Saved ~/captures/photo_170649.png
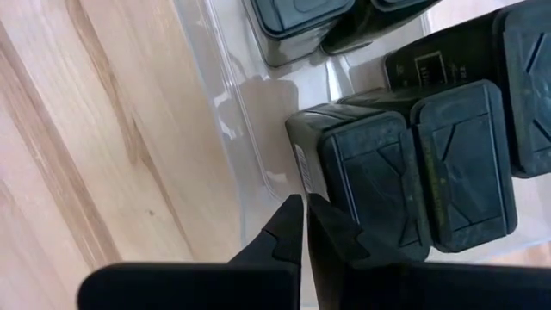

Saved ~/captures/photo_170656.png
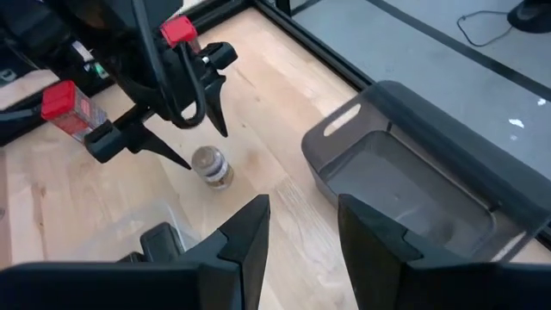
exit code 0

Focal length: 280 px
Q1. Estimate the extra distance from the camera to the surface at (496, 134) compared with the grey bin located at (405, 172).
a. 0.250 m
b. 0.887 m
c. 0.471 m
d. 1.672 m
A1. b

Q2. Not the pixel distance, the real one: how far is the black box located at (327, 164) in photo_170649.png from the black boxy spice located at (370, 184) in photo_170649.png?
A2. 0.016 m

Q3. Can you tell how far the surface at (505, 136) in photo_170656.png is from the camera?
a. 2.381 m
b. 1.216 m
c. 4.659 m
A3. b

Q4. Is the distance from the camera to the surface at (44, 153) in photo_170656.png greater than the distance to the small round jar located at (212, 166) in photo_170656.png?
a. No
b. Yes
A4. b

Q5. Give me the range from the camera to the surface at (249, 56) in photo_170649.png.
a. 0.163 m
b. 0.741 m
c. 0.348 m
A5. a

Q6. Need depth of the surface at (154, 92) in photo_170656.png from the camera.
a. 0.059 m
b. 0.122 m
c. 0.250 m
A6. c

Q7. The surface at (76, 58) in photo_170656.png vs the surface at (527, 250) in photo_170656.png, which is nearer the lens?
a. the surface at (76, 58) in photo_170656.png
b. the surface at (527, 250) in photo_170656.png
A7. b

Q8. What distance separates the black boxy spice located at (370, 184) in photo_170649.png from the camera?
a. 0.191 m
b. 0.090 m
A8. b

